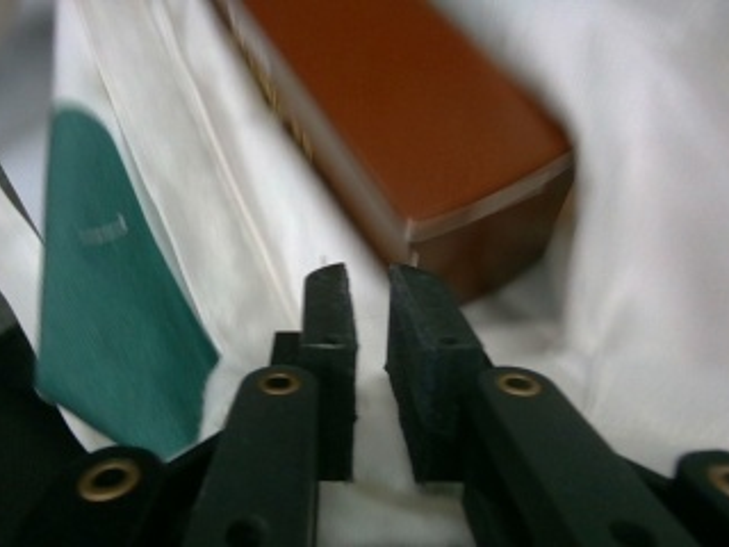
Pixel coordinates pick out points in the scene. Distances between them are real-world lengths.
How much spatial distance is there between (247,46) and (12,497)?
219 millimetres

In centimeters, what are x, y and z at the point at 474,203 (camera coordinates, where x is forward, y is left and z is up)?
(11.4, -2.5, 1.6)

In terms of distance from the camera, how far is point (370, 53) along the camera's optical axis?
13.8cm

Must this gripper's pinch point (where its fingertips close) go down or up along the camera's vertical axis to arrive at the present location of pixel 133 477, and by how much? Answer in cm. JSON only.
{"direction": "down", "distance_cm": 1.7}

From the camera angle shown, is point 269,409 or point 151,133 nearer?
point 269,409

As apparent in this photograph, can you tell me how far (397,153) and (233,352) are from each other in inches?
2.56

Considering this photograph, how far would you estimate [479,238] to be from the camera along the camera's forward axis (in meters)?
0.125

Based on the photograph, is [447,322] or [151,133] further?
[151,133]

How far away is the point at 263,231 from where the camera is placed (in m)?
0.149

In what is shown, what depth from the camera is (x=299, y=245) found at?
14.3cm

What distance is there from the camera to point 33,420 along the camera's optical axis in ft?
0.782

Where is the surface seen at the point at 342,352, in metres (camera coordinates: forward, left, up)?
(0.076, 0.003, -0.012)

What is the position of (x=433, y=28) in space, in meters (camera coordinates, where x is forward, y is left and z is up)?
(0.142, -0.019, 0.070)

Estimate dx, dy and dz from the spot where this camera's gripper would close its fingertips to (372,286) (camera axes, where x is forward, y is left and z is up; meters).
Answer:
(0.009, -0.002, 0.003)

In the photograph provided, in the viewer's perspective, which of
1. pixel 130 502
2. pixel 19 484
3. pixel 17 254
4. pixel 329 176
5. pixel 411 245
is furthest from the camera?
pixel 19 484

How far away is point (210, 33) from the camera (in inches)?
7.17

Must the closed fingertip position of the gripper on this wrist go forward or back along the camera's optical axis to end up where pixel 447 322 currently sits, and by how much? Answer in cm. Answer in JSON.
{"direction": "back", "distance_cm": 3.1}

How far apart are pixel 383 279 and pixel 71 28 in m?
0.141

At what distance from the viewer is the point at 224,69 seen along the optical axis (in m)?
0.176

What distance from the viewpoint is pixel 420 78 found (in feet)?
0.435

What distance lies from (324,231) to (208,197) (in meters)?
0.041

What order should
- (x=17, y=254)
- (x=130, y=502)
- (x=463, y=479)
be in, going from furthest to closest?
(x=17, y=254) → (x=463, y=479) → (x=130, y=502)

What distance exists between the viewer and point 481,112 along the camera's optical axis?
0.126m

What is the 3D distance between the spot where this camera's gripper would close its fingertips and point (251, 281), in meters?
0.044

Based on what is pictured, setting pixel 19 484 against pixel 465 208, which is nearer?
pixel 465 208

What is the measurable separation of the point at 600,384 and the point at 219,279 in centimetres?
10.1

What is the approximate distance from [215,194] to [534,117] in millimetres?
94
